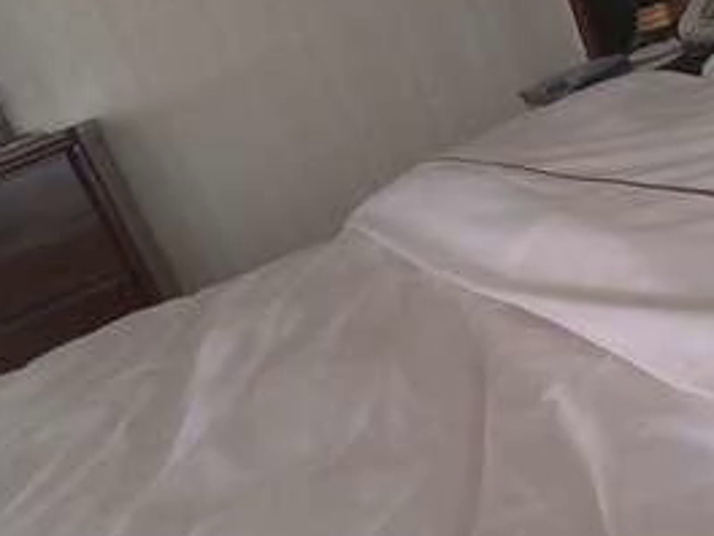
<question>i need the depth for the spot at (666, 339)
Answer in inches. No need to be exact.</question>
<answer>Roughly 25 inches</answer>
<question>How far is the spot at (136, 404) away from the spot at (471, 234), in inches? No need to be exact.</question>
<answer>Roughly 15 inches</answer>
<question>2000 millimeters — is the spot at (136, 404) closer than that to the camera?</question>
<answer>Yes</answer>
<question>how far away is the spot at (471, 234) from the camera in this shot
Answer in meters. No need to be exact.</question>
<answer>Roughly 1.09 meters</answer>
